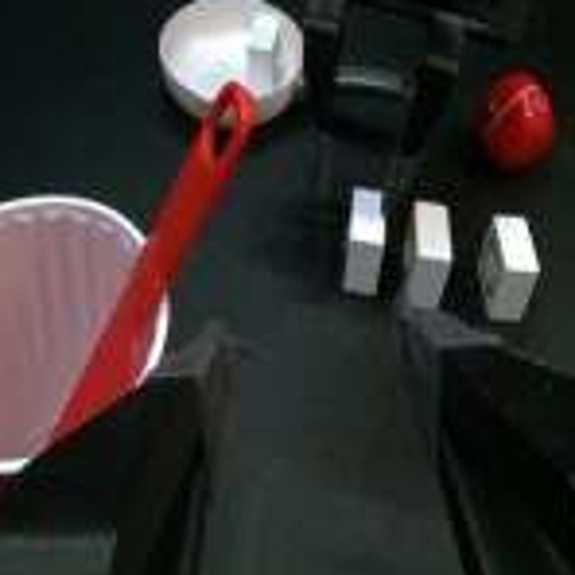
Q1. Please report the distance between the lens and the spot at pixel 289,409. No need to be exact. Reply in plain English.
A1. Close to 14 inches.

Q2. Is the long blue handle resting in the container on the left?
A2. The handle there is red, not blue.

Q3. How far is the white bowl located at 223,48 from me, looking through this camera? No need to be exact. Reply in plain English.
A3. 21 inches from the camera.

Q4. Taking depth into account, what's the distance between the spot at pixel 289,409 and the white bowl located at 223,48? No need to be exact. Reply in plain English.
A4. They're about 11 inches apart.

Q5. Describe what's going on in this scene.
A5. A gripper's dark jaws reach in over a dark surface, with a second dark gripper or tool visible near the top. On the surface are small white blocks, a round red object and a white bowl with a handle. A white-rimmed container with a long red-handled utensil resting in it is at the left.

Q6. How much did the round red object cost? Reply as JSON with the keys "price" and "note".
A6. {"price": null, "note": "The price can't be told from the photo."}

